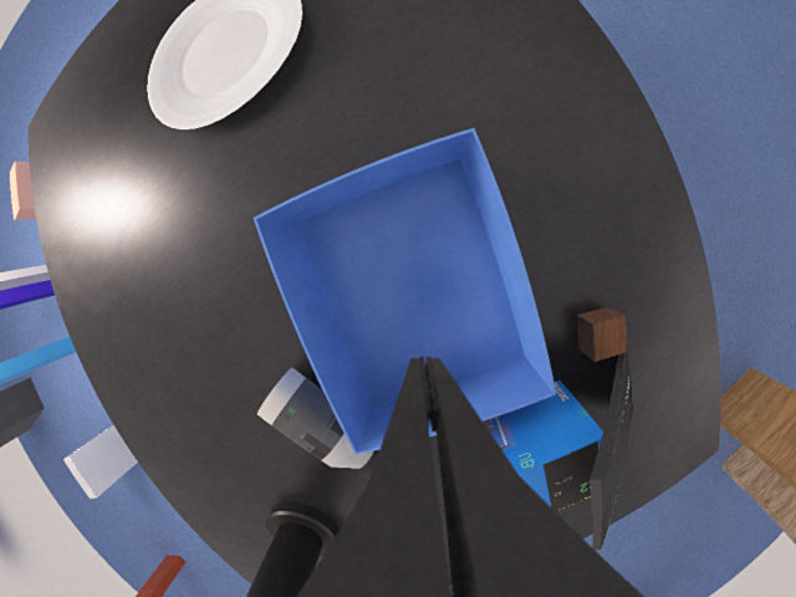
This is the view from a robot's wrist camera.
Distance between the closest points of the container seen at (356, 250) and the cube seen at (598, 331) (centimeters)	5.0
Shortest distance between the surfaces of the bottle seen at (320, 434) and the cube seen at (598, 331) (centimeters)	18.7
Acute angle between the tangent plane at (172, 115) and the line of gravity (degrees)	69
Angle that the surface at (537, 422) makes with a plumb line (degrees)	0
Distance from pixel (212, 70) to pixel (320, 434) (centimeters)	35.2
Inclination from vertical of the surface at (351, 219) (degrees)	90
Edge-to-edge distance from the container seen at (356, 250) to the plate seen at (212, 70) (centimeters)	11.4
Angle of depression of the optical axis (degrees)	78
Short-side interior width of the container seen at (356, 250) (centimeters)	13.9
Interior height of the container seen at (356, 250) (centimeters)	7.0
